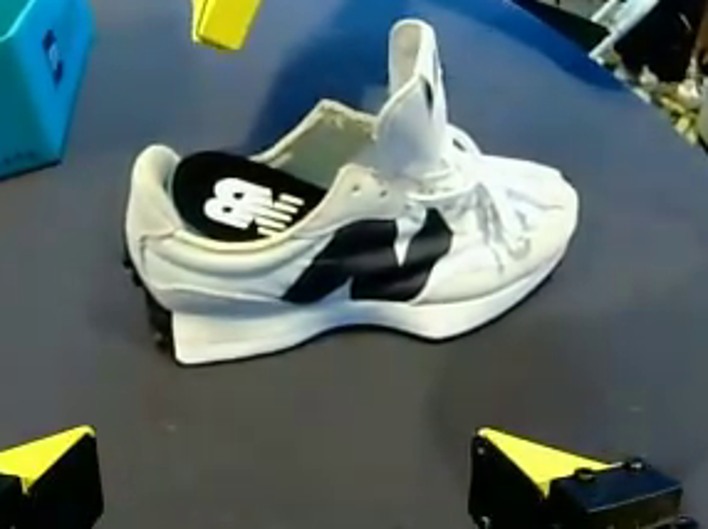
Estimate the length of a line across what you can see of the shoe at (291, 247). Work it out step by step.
True span ≈ 21.6 cm
Edge pixels: (152, 317), (480, 153)
Apparent span = √((480 - 152)² + (317 - 153)²) = 367 px
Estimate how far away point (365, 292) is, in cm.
28.9
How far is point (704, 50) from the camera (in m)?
1.923
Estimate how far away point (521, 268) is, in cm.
29.2
